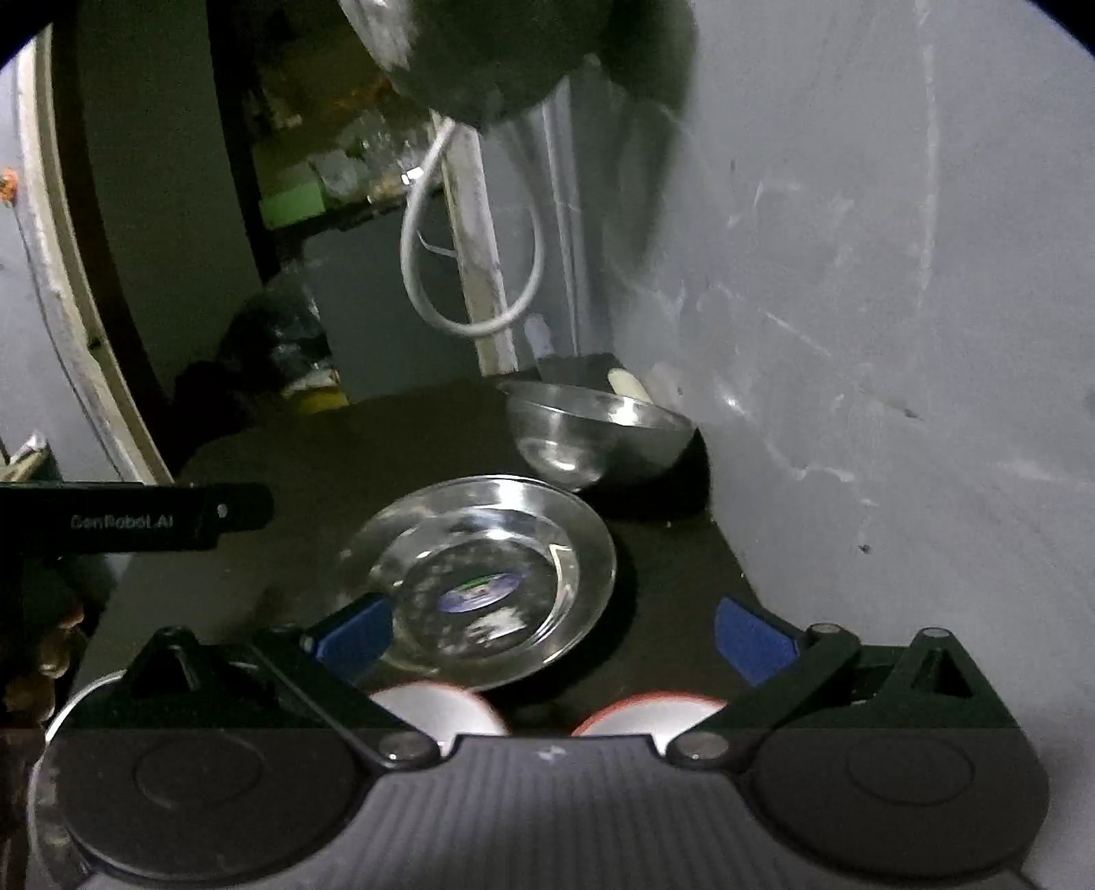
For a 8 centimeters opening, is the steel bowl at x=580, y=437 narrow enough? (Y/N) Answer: N
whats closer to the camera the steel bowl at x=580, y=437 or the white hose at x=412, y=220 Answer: The steel bowl is in front.
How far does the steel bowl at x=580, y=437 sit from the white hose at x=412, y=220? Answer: Best guess: 0.386 meters.
